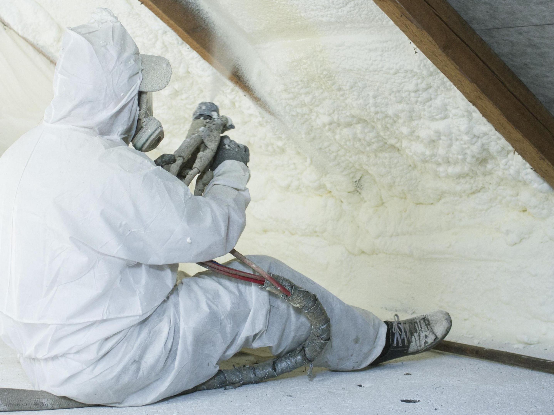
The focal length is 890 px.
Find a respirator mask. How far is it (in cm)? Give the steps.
Position in the image: (145, 102)
Endpoints: (144, 152), (155, 56)
Size in pixels = √((155 − 144)² + (152 − 56)²) = 97 px
Physical size ≈ 20.6 cm
Distance = focal length × physical size ÷ size in pixels = 890 × 20.6 ÷ 97 = 189.0 cm
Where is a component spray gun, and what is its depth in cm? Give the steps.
Position in the image: (198, 147)
Endpoints: (181, 181), (217, 106)
Size in pixels = √((217 − 181)² + (181 − 106)²) = 83 px
Physical size ≈ 18.4 cm
Distance = focal length × physical size ÷ size in pixels = 890 × 18.4 ÷ 83 = 197.3 cm
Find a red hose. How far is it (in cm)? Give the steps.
Position in the image: (244, 275)
Endpoints: (197, 262), (291, 293)
Size in pixels = √((291 − 197)² + (293 − 262)²) = 99 px
Physical size ≈ 20.8 cm
Distance = focal length × physical size ÷ size in pixels = 890 × 20.8 ÷ 99 = 187.0 cm
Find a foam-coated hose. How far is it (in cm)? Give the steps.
Position in the image: (288, 358)
Endpoints: (184, 392), (320, 305)
Size in pixels = √((320 − 184)² + (392 − 305)²) = 161 px
Physical size ≈ 35.2 cm
Distance = focal length × physical size ÷ size in pixels = 890 × 35.2 ÷ 161 = 194.6 cm
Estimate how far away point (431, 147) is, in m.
2.387
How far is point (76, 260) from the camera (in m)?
1.694
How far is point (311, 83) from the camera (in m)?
2.461
